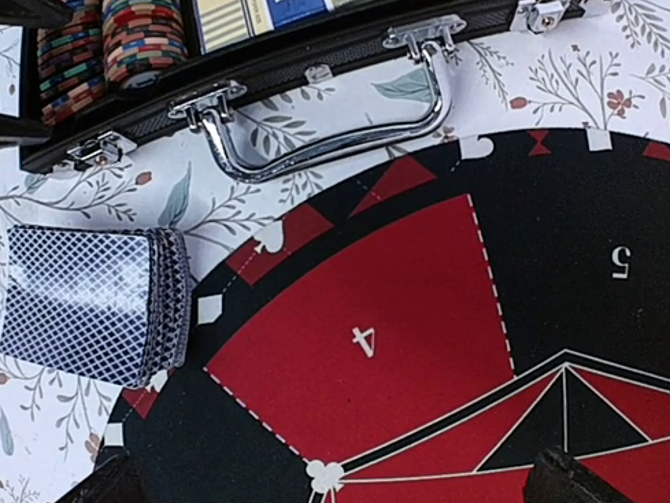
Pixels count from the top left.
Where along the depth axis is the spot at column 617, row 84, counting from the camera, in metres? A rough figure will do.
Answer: 0.18 metres.
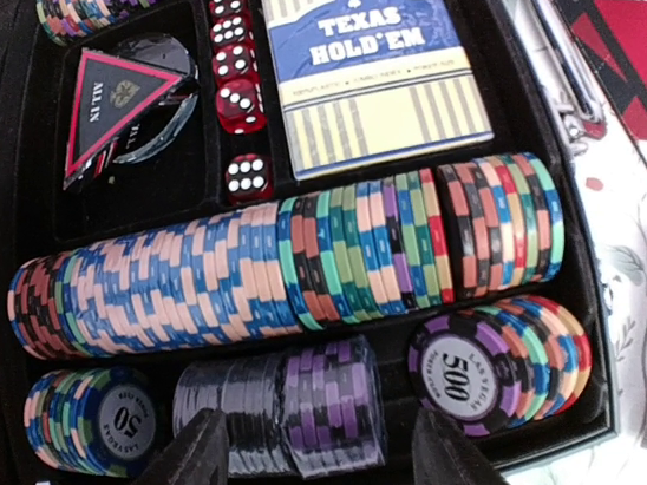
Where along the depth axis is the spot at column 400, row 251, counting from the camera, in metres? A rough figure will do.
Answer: 0.10 metres.
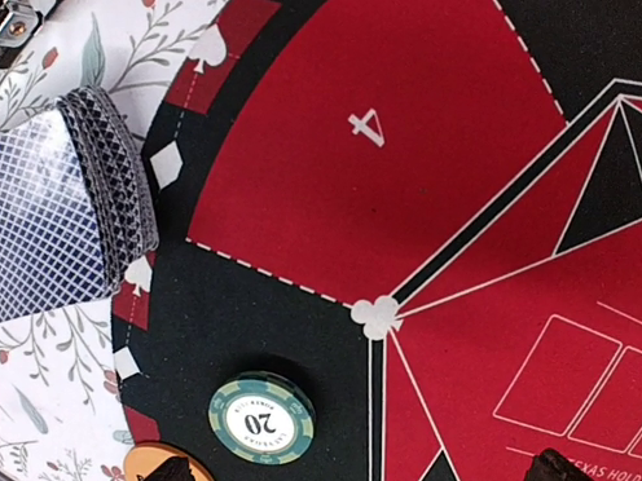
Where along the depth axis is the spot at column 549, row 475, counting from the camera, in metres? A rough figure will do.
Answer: 0.08 metres.
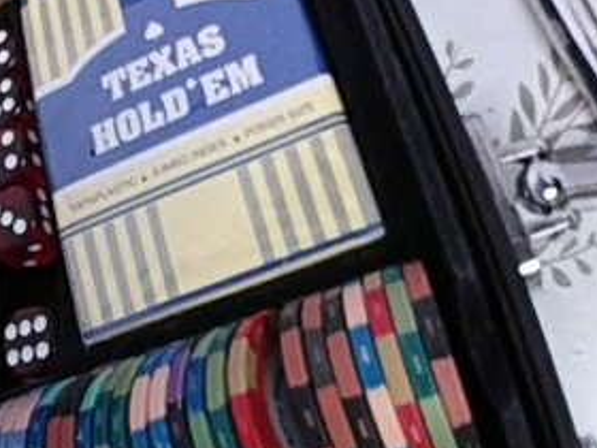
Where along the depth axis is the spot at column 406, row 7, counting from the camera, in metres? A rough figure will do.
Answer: 0.13 metres.
